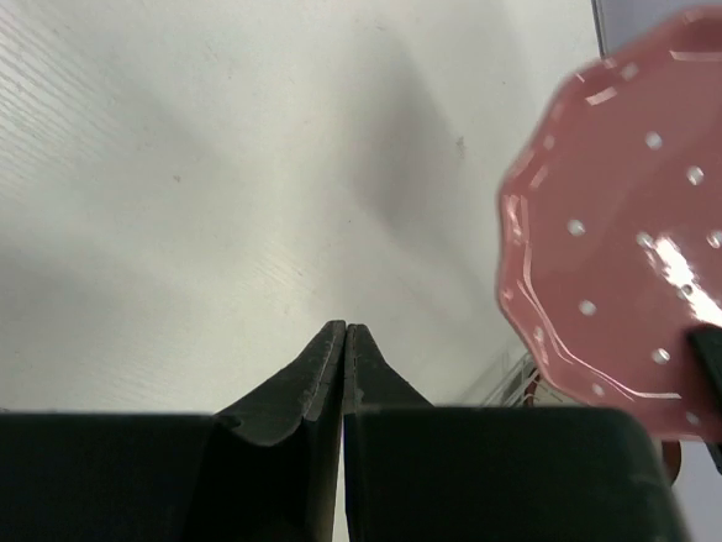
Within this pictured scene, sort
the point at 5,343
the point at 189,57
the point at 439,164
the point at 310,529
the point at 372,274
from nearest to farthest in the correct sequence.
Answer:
1. the point at 310,529
2. the point at 5,343
3. the point at 189,57
4. the point at 372,274
5. the point at 439,164

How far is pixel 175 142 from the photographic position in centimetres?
23.1

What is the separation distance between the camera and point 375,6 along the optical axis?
0.299 meters

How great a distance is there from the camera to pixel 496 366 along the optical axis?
1.890 ft

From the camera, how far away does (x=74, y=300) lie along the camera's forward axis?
216mm

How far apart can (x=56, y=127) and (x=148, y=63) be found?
49 millimetres

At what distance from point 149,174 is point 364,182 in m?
0.148

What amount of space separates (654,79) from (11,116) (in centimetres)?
26.4

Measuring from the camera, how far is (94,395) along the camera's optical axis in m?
0.234

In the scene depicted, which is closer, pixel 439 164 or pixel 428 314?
pixel 439 164

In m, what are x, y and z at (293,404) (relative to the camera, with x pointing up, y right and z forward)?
(-0.023, -0.012, 0.083)

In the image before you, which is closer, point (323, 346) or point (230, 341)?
point (323, 346)

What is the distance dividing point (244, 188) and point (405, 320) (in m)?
0.199

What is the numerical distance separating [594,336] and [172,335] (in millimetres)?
217

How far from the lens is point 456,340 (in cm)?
48.6

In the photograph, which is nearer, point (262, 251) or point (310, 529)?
point (310, 529)

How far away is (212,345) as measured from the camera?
27.7 centimetres

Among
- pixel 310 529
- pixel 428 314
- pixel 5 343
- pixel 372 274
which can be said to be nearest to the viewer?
pixel 310 529

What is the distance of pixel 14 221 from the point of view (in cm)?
19.2

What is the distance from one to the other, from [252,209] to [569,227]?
166 millimetres

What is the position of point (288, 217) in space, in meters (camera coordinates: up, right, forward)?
(0.032, -0.044, 0.293)

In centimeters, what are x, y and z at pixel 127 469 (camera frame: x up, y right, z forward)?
(-1.3, -1.5, 3.1)

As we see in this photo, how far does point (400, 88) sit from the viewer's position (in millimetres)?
334
